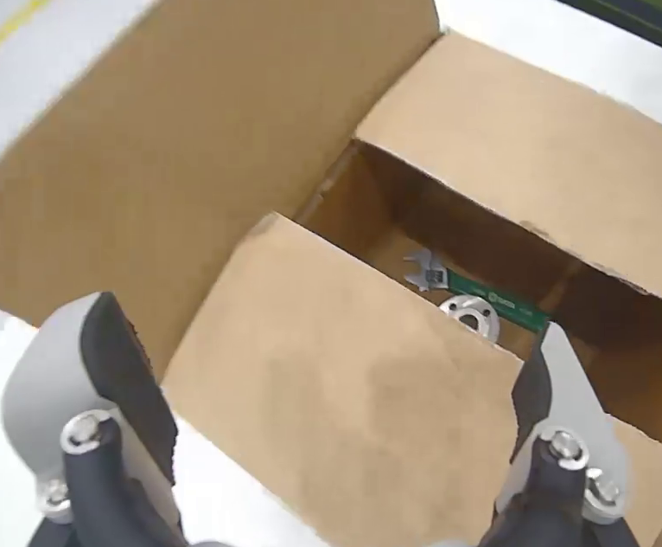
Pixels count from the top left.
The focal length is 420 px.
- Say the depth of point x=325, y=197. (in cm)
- 27.3 cm
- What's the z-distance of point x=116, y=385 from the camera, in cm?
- 9.3 cm
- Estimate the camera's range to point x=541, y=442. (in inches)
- 3.3 in
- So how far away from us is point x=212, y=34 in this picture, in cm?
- 20.0 cm
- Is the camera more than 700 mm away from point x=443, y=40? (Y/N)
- N
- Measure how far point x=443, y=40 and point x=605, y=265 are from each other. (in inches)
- 7.5 in
